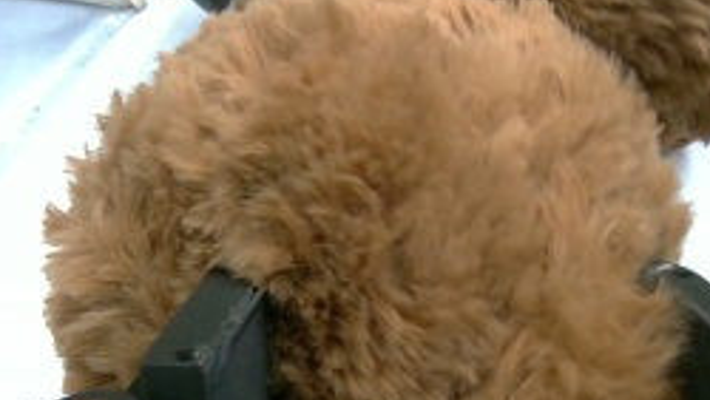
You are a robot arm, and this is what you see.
Query: Tell me the distance from the camera to the spot at pixel (381, 52). Reply in plain English.
Result: Its depth is about 9.6 cm.
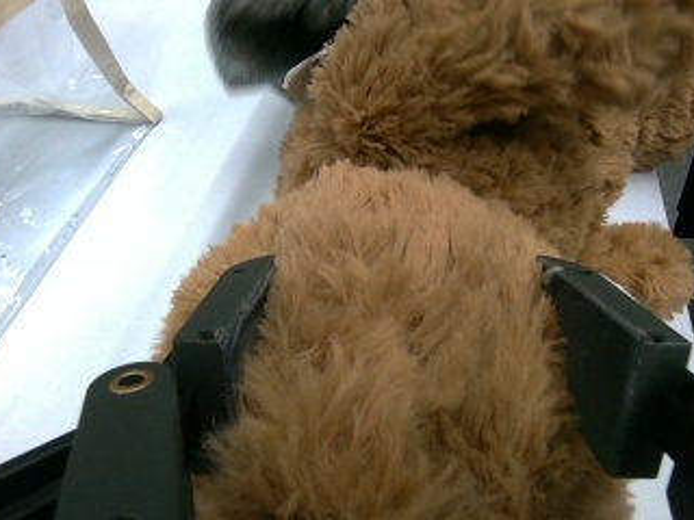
Query: Tell me the distance from the camera to the spot at pixel (662, 72). Reply in plain English.
Result: Its depth is about 9.4 cm.
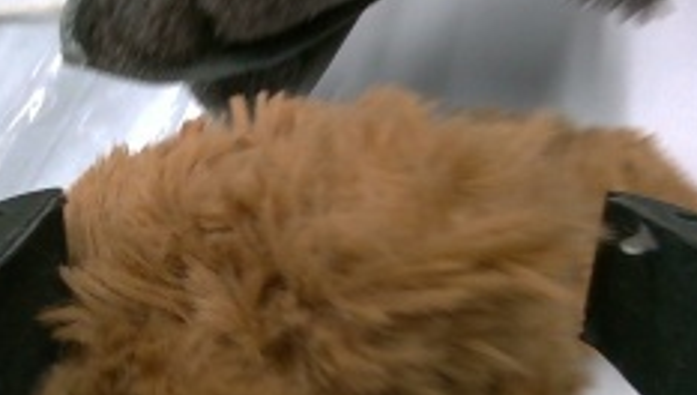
Query: Tell me the distance from the camera to the spot at pixel (64, 160). Reply in plain English.
Result: Its depth is about 29.3 cm.
